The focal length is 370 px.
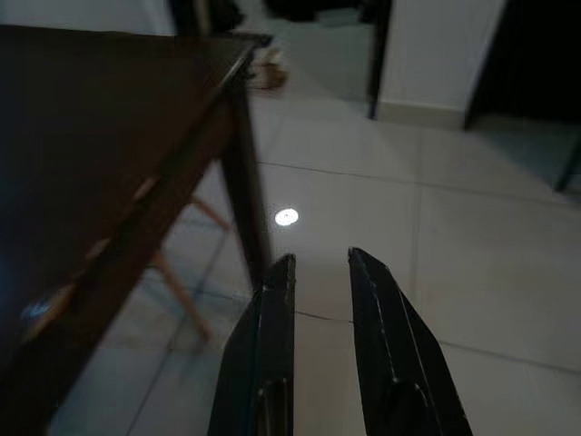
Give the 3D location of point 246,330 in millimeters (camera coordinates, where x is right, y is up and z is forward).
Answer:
(-10, -23, 76)

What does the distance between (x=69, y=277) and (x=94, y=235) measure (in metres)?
0.033

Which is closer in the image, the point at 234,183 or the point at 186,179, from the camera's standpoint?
the point at 186,179

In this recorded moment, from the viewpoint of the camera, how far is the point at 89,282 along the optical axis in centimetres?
24.3

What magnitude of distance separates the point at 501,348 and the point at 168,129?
0.890 meters

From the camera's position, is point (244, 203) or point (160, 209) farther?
point (244, 203)

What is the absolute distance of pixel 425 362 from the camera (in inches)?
2.73

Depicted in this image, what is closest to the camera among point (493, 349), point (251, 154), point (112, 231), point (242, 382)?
point (242, 382)

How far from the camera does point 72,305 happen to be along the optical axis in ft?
0.763

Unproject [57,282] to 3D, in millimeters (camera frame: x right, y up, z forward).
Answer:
(-145, -41, 228)

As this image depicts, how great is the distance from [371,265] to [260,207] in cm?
48.7

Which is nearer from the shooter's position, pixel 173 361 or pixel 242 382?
pixel 242 382

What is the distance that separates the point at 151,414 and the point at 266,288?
2.890ft

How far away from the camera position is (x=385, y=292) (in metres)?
0.084

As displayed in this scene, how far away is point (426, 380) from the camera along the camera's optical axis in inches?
2.62

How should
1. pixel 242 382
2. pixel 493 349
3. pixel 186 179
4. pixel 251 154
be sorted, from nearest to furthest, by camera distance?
pixel 242 382 → pixel 186 179 → pixel 251 154 → pixel 493 349

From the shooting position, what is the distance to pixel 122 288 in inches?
11.11

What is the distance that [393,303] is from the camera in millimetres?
81

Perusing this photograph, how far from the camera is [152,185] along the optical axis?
0.290 m

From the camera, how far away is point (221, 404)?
2.73 inches

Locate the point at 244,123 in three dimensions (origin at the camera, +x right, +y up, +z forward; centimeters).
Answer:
(-5.9, 11.2, 45.4)

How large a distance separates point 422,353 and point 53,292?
0.750 ft
